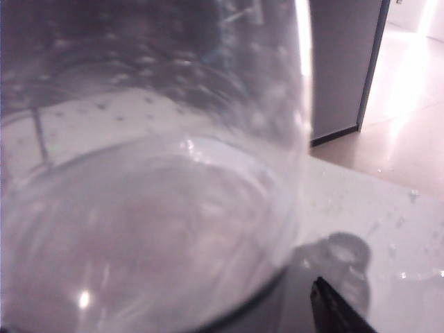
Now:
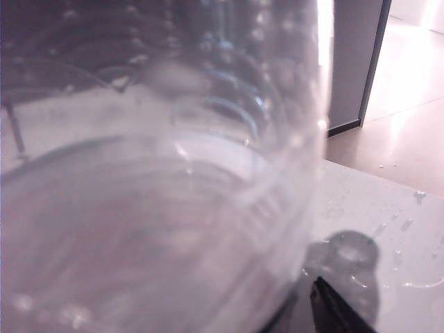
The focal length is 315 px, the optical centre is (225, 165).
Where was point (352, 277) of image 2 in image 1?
[350, 269]
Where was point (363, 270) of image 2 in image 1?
[359, 263]
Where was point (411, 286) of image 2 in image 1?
[405, 278]
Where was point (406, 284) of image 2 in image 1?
[401, 275]
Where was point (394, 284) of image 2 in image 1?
[389, 275]
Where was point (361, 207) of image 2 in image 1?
[358, 205]
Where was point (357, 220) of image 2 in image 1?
[355, 217]
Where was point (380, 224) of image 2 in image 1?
[376, 220]
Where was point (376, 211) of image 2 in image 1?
[372, 209]
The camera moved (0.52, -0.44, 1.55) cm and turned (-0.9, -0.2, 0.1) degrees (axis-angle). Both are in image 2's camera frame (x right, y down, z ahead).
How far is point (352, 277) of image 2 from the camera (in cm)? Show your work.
Same point in image 1: (350, 269)
Lens distortion: small
Corrected for the turn = (350, 269) rotated by (0.9, 0.2, -0.1) degrees = (351, 263)
Disparity in y = 263 - 277 = -14 px
Pixels from centre = 263 - 165 = 98 px
Depth = (focal length × move down - pixels from centre × move ahead) / disparity = (315 × (-0.44) - 98 × 1.55) / (-14) = (-138.6 - 151.9) / (-14) = -290.5 / (-14) = 20.8 cm
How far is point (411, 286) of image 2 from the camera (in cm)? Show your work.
Same point in image 1: (405, 278)
Lens distortion: small
Corrected for the turn = (405, 278) rotated by (0.9, 0.2, -0.1) degrees = (406, 272)
Disparity in y = 272 - 286 = -14 px
Pixels from centre = 272 - 165 = 107 px
Depth = (focal length × move down - pixels from centre × move ahead) / disparity = (315 × (-0.44) - 107 × 1.55) / (-14) = (-138.6 - 165.85) / (-14) = -304.45 / (-14) = 21.7 cm
